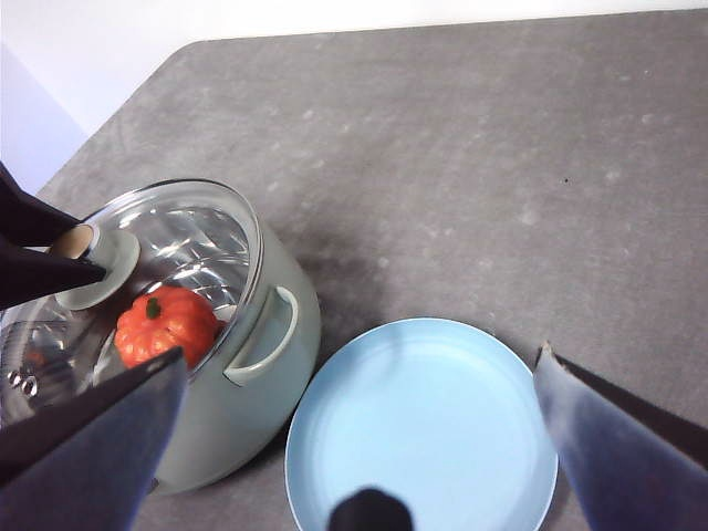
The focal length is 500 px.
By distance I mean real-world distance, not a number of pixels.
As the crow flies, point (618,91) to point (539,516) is 438 millimetres.
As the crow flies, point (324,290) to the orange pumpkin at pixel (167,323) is 157 millimetres.
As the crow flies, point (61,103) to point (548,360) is 1591 millimetres.
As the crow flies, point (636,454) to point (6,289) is 328 millimetres.
